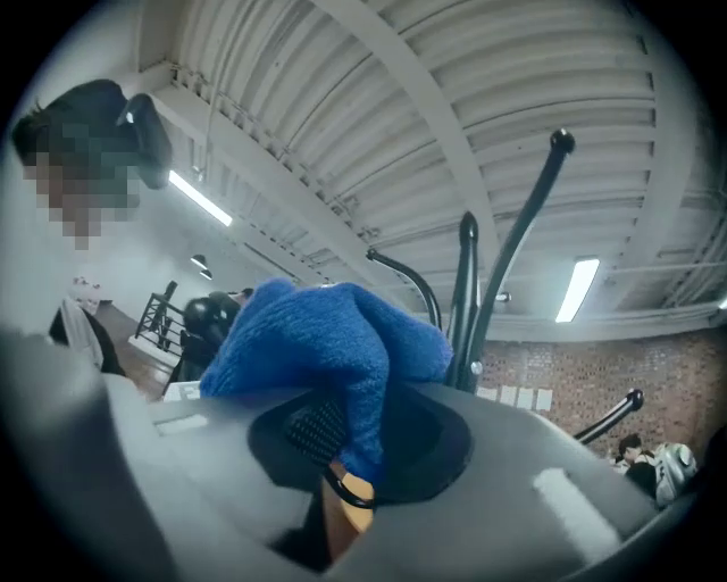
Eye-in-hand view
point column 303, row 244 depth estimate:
3.0 metres
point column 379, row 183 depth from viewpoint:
1.5 metres
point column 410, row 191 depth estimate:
1.5 metres
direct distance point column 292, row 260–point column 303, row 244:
0.8 metres
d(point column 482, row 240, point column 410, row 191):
0.8 metres
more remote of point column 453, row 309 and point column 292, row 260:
point column 292, row 260
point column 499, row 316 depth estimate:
2.2 metres
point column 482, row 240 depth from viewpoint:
1.3 metres
